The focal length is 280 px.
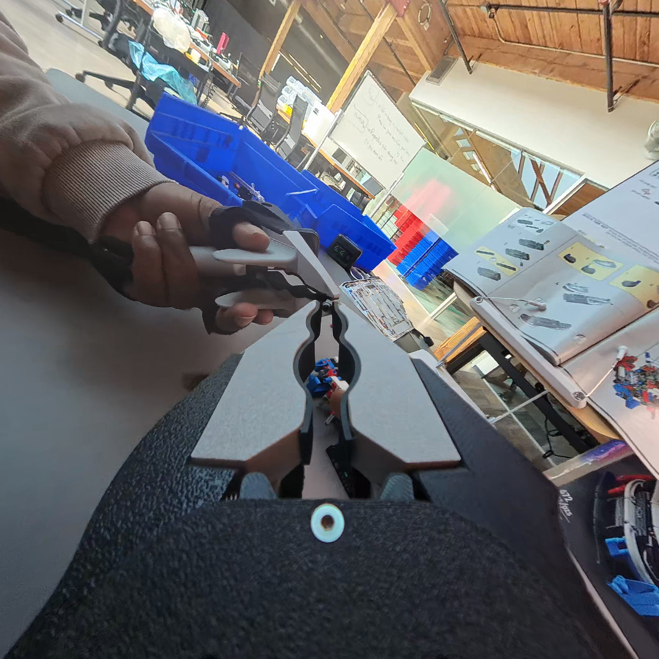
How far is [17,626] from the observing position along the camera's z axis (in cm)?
10.4

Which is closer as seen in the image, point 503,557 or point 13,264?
point 503,557

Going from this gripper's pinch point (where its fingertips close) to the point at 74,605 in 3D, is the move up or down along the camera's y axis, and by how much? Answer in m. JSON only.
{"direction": "down", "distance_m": 0.058}

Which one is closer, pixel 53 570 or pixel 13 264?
pixel 53 570

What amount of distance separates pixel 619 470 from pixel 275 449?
0.582 m

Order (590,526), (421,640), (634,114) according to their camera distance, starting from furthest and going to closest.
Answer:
(634,114)
(590,526)
(421,640)

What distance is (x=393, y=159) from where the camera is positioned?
2.991 metres

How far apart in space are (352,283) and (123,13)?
9.837 ft

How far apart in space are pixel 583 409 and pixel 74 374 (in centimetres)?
56.3

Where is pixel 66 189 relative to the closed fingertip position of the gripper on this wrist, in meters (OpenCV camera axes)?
(-0.180, -0.081, 0.036)

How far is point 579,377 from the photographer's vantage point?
0.389 m

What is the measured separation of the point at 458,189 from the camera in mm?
4490

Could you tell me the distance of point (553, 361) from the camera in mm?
396

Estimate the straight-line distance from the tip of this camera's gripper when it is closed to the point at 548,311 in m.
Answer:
0.442

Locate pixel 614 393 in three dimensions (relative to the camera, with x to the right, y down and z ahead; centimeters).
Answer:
(38.4, 8.7, 37.2)

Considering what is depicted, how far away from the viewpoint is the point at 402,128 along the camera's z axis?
282.0 cm

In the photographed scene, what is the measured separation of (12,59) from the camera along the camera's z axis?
203mm

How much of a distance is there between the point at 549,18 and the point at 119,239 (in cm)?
550.4

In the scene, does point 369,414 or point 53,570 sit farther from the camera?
point 53,570

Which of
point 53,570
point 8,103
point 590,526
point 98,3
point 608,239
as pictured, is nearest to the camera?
point 53,570

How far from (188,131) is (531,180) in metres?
5.285

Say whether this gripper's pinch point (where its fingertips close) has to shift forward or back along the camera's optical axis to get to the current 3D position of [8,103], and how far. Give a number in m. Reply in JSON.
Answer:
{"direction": "forward", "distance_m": 0.034}

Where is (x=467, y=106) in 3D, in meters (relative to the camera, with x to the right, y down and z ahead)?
(2.174, -3.502, 4.350)

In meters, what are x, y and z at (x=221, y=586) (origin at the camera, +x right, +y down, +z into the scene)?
(-0.016, 0.039, 0.042)

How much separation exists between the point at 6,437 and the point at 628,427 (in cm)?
59.6

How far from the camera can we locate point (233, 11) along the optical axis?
4.852m

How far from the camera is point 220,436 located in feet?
0.226
